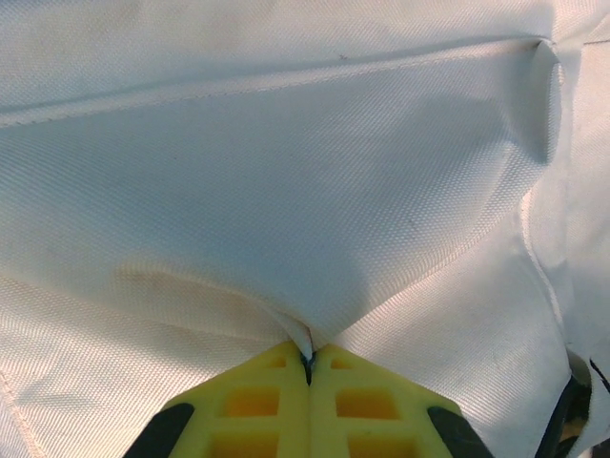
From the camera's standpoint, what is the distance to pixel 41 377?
0.101 m

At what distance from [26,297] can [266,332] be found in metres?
0.064

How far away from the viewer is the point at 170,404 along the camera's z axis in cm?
6.3

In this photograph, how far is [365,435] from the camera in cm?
5.7

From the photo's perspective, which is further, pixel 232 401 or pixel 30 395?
pixel 30 395

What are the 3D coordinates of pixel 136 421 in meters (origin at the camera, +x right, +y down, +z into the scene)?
(-0.047, 0.054, 0.104)

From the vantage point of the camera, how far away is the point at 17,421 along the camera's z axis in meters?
0.100

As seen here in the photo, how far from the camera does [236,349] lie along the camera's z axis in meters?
0.101

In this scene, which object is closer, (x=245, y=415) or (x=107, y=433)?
(x=245, y=415)

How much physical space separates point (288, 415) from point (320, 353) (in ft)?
0.078

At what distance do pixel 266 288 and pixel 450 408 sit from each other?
44 millimetres

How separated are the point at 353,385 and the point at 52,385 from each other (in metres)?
0.086

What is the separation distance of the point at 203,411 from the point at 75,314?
6.1 centimetres

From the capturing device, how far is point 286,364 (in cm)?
7.8

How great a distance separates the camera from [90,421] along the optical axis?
0.103 m

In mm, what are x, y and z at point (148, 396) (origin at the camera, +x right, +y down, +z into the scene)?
(-44, 47, 102)

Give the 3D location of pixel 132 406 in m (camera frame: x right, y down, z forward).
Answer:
(-0.049, 0.050, 0.103)

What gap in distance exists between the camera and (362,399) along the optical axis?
2.75 inches

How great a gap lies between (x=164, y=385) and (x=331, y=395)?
0.058 metres

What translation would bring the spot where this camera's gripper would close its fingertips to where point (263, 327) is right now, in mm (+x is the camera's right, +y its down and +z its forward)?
(-12, -9, 3)

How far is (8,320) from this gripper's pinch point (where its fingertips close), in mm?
80

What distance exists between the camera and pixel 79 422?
10.3 cm

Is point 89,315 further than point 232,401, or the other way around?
point 89,315

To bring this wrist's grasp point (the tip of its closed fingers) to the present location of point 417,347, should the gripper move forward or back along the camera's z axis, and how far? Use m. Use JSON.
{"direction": "forward", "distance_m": 0.031}

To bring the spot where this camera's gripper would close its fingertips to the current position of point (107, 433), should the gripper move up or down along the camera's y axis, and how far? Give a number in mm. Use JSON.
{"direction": "down", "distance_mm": 24}
